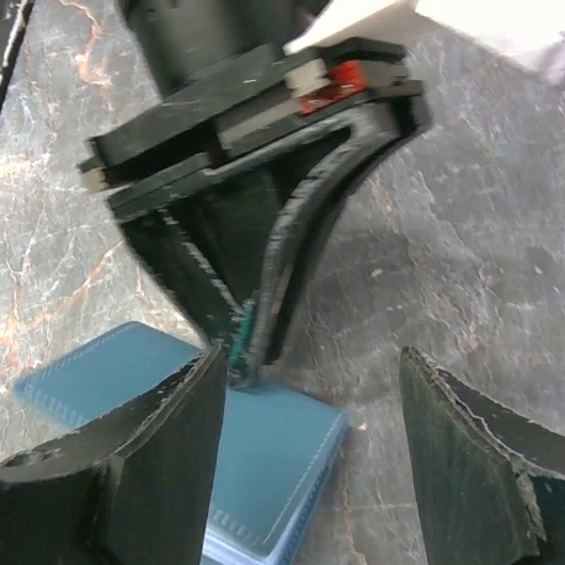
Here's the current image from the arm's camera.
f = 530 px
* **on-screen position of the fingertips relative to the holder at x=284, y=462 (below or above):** above
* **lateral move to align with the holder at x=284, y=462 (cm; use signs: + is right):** -1
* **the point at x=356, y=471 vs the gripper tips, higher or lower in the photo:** lower
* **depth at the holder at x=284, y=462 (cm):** 19
